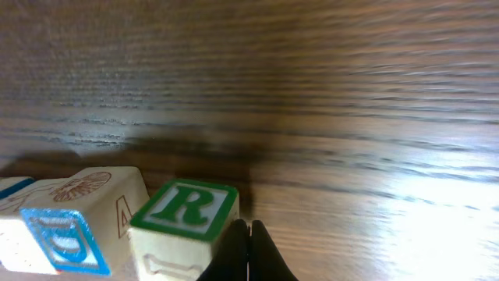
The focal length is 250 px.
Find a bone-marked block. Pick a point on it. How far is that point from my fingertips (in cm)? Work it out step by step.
Where the fingertips would meet: pixel (246, 232), depth ≈ 9.5 cm
Bone-marked block: pixel (181, 222), depth ≈ 8.1 cm
Ahead = object depth - fingertip depth = 8.1 - 9.5 = -1.4 cm
Right of the fingertips ≈ -2.1 cm
Down from the fingertips ≈ -0.8 cm
Distance = √(ahead² + right² + down²) = √((-1.4)² + (-2.1)² + (-0.8)²) = 2.6 cm
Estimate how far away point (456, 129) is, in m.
0.073
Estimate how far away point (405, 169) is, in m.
0.081
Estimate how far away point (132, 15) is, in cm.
8.3
